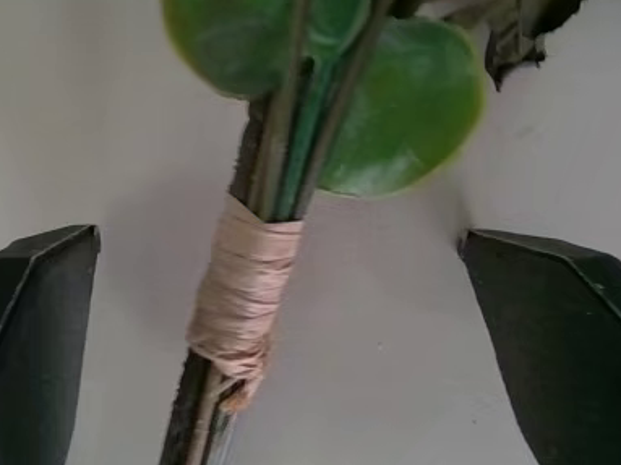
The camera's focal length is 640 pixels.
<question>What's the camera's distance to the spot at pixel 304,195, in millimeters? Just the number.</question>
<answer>86</answer>
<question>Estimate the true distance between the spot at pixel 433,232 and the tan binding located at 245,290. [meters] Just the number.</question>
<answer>0.035</answer>
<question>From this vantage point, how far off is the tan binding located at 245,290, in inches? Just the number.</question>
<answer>3.5</answer>
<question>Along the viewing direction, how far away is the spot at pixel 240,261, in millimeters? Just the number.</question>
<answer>89</answer>
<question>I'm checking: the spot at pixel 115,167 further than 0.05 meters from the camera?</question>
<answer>Yep.</answer>
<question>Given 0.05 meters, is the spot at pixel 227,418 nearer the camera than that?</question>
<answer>Nope.</answer>
